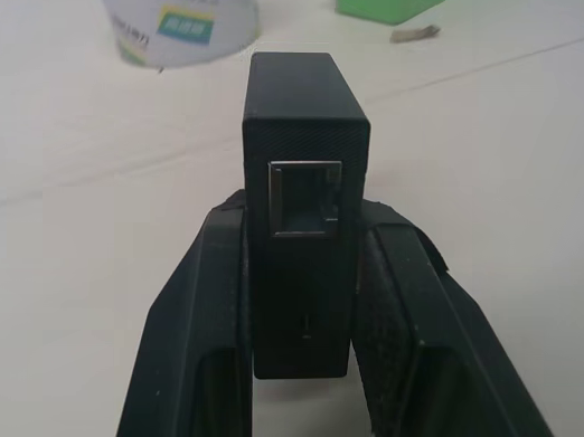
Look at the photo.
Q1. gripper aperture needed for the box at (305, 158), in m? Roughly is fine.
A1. Around 0.02 metres across.

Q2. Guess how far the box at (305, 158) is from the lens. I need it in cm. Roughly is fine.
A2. Roughly 7 centimetres from the viewpoint.

